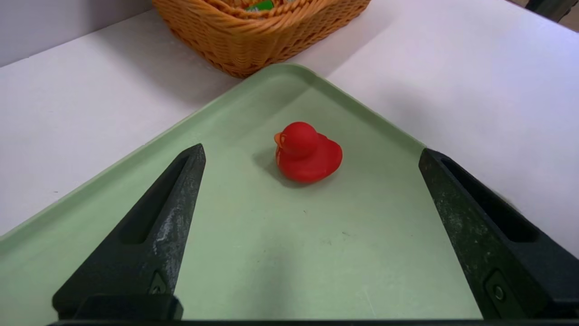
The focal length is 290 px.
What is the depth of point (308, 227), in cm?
21.1
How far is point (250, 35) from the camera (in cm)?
20.3
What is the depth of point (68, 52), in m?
0.285
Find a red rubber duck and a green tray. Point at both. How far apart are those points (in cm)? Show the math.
Red rubber duck: at (308, 154), depth ≈ 21.1 cm
Green tray: at (330, 249), depth ≈ 20.4 cm
Gap in the image plane ≈ 6.8 cm
Depth gap = 21.1 - 20.4 = 0.7 cm
Total distance = √(gap in the image plane² + depth gap²) = √(6.8² + 0.7²) = 6.8 cm
